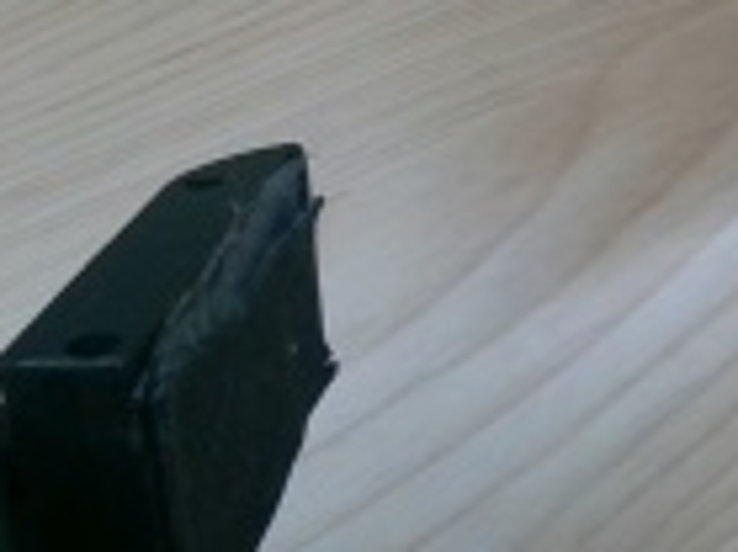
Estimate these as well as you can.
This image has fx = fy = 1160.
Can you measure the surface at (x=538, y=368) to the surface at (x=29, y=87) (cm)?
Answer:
10.0 cm
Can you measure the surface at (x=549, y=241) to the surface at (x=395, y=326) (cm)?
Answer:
2.8 cm
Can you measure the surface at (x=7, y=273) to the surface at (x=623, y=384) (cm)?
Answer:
9.5 cm
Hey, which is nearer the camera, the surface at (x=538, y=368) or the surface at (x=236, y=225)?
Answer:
The surface at (x=236, y=225)
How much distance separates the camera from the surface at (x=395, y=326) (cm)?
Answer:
17.8 cm
